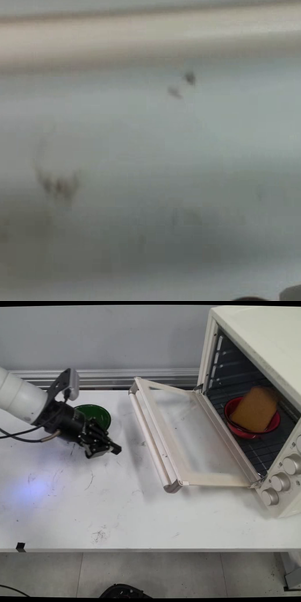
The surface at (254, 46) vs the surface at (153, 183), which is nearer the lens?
the surface at (254, 46)
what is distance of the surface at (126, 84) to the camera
32.6cm
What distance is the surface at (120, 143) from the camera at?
31.4cm
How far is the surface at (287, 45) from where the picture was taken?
20.5cm
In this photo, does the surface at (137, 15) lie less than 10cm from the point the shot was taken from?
no
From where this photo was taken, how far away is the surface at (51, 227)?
29.8cm
